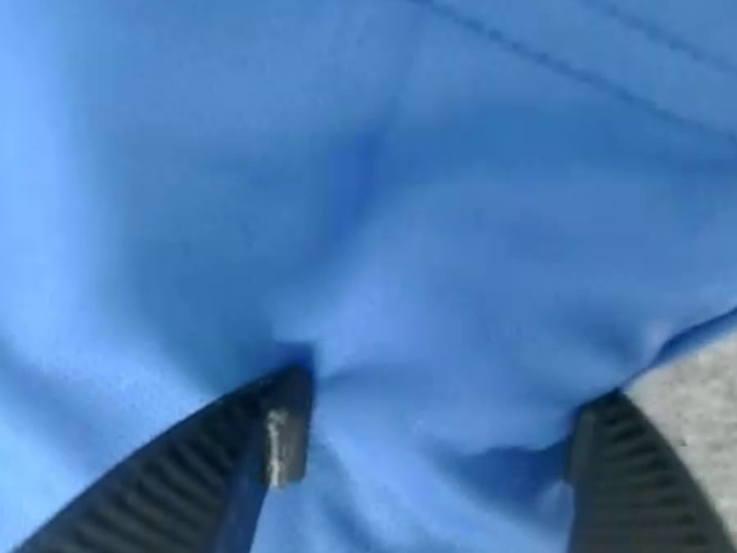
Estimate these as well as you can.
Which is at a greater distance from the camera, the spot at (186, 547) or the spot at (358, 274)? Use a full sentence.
As for the spot at (186, 547) and the spot at (358, 274), the farther away is the spot at (358, 274).
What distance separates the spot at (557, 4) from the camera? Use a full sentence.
The scene depth at the spot at (557, 4) is 10.2 cm.
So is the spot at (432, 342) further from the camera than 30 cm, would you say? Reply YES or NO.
NO
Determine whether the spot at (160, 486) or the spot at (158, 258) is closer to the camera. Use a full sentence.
Comparing the spot at (160, 486) and the spot at (158, 258), the smaller distance from the camera belongs to the spot at (160, 486).
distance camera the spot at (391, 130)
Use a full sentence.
Measured from the camera, the spot at (391, 130) is 11.2 cm away.
